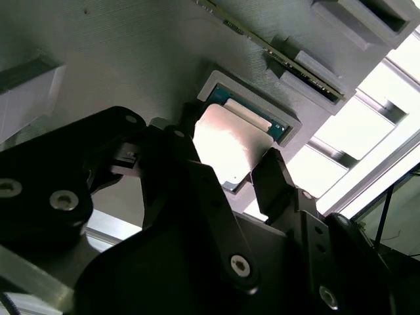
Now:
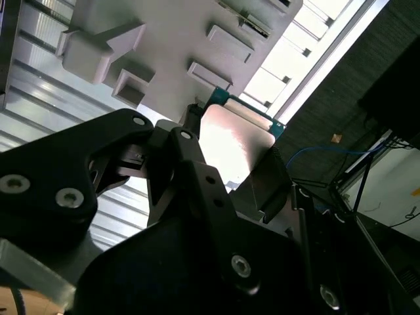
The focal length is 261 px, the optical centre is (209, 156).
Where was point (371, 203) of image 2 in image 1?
[389, 231]
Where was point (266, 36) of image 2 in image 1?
[334, 98]
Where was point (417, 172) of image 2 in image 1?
out of view
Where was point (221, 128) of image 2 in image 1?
moved
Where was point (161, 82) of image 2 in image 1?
hidden
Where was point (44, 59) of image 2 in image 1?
out of view
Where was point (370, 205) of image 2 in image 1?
[388, 233]
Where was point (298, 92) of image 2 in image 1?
[369, 181]
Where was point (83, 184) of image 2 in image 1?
on the gripper
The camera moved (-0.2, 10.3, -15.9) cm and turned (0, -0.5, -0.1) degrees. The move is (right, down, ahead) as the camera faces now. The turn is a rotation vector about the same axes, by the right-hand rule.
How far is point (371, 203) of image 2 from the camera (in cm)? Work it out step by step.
Match in image 1: (389, 231)
Lens distortion: small
Without the rotation = (389, 231) rotated by (0, 0.5, 0.1) degrees = (392, 232)
Parallax in y = 232 − 203 = 29 px
Pixels from centre = 232 − 156 = 76 px
Depth = (focal length × move down − pixels from centre × move ahead) ÷ parallax = (261 × 10.3 − 76 × (-15.9)) ÷ 29 = (2688.3 − (-1208.4)) ÷ 29 = 3896.7 ÷ 29 = 134.4 cm
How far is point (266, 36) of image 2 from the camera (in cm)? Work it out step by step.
Match in image 1: (334, 98)
Lens distortion: small
Without the rotation = (334, 98) rotated by (0, 0.5, 0.1) degrees = (337, 98)
Parallax in x = 337 − 266 = 71 px
Pixels from centre = 337 − 209 = 128 px
Depth = (focal length × move right − pixels from centre × move ahead) ÷ parallax = (261 × (-0.2) − 128 × (-15.9)) ÷ 71 = (-52.2 − (-2035.2)) ÷ 71 = 1983 ÷ 71 = 27.9 cm
